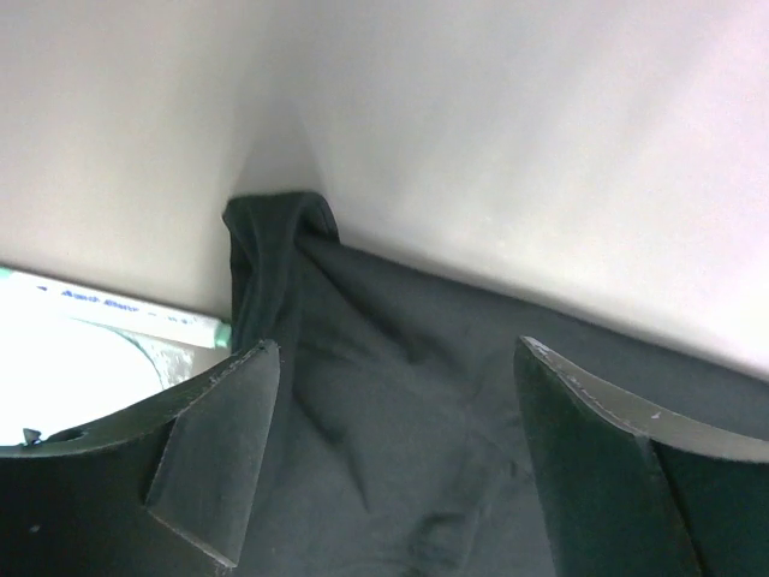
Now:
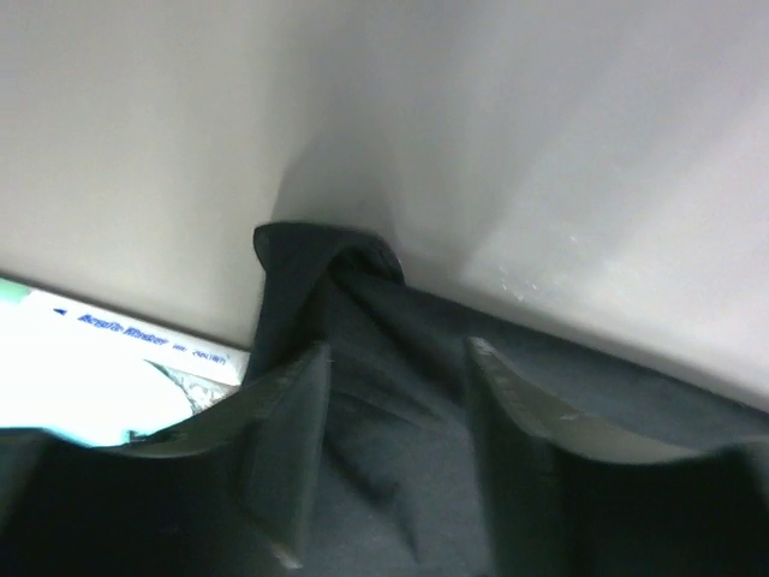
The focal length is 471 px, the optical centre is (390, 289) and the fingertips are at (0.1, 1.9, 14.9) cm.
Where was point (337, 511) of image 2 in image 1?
[296, 446]
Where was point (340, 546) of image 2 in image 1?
[300, 485]
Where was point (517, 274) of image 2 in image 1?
[424, 230]
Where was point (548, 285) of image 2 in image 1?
[447, 238]
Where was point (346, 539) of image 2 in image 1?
[305, 477]
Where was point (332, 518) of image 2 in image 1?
[292, 454]
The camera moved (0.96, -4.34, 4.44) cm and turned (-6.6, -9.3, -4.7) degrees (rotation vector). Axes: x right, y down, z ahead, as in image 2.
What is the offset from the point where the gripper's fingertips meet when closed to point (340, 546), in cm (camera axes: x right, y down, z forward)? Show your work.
In image 1: (300, 485)
Lens distortion: small
Without the rotation = (300, 485) rotated by (6.6, 9.3, 4.7) degrees = (367, 416)
Parallax in y = 416 - 546 = -130 px
Pixels from centre = 416 - 289 = 127 px
Depth = (focal length * move down - pixels from centre * move ahead) / parallax = (471 * (-4.34) - 127 * 4.44) / (-130) = (-2044.14 - 563.88) / (-130) = -2608.02 / (-130) = 20.1 cm
Right of the camera = (x - centre x) * depth / focal length = (340 - 390) * 20.1 / 471 = -2.1 cm
Down from the camera = (y - centre y) * depth / focal length = (546 - 289) * 20.1 / 471 = 11.0 cm
Offset = (right, down, depth) - fingertips = (-2.1, 11.0, 20.1) - (0.1, 1.9, 14.9) = (-2.2, 9.1, 5.2) cm
Between the fingers? no
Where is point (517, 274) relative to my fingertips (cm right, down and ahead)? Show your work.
In image 1: (424, 230)
Lens distortion: small
Without the rotation = (424, 230) rotated by (6.6, 9.3, 4.7) degrees = (511, 178)
Parallax in y = 178 - 274 = -96 px
Pixels from centre = 178 - 289 = -111 px
Depth = (focal length * move down - pixels from centre * move ahead) / parallax = (471 * (-4.34) - (-111) * 4.44) / (-96) = (-2044.14 - (-492.84)) / (-96) = -1551.3 / (-96) = 16.2 cm
Right of the camera = (x - centre x) * depth / focal length = (517 - 390) * 16.2 / 471 = 4.4 cm
Down from the camera = (y - centre y) * depth / focal length = (274 - 289) * 16.2 / 471 = -0.5 cm
Offset = (right, down, depth) - fingertips = (4.4, -0.5, 16.2) - (0.1, 1.9, 14.9) = (4.3, -2.4, 1.3) cm
Between the fingers? no
